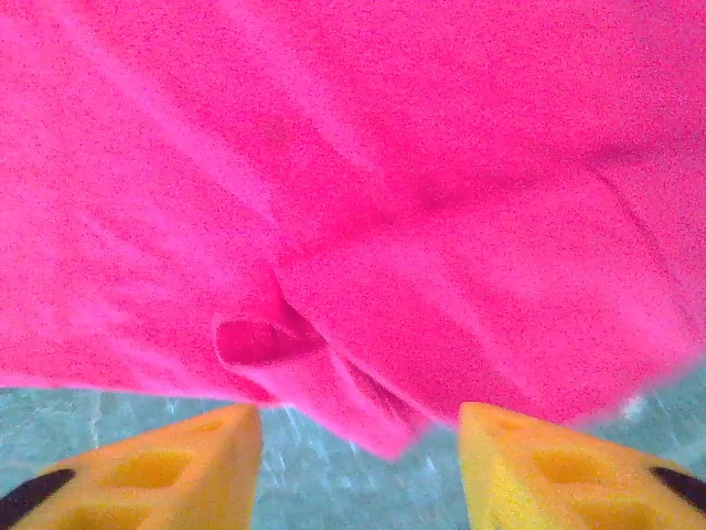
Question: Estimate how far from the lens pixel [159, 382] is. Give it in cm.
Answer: 22.3 cm

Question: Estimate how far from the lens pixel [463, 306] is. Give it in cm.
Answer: 16.1 cm

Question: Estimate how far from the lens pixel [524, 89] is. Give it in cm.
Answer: 15.0 cm

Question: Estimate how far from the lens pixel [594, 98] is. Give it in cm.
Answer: 14.6 cm

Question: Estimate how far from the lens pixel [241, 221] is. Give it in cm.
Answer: 19.4 cm

